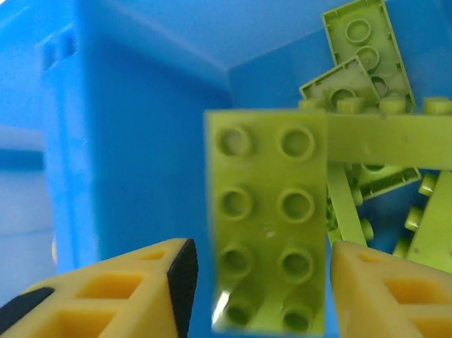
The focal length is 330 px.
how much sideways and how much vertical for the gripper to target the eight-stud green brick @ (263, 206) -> In the wrist camera view, aligning the jaws with the eight-stud green brick @ (263, 206) takes a move of 0.000 metres right and 0.016 metres up.
